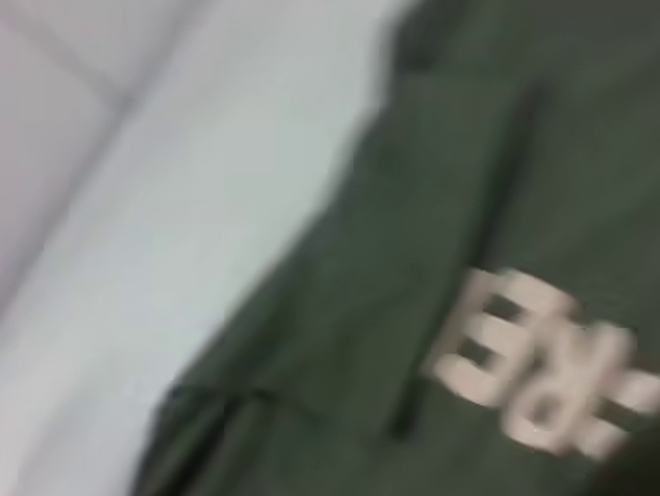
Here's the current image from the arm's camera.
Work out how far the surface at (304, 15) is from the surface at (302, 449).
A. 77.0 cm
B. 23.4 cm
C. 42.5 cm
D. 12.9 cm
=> C.
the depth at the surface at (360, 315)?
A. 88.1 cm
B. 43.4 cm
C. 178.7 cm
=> B.
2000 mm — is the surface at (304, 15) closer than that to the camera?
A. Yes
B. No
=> A.
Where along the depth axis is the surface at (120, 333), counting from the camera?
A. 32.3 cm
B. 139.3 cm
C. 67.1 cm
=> C.
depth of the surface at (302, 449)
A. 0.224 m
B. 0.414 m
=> B.
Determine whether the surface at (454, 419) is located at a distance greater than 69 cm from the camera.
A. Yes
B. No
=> B.
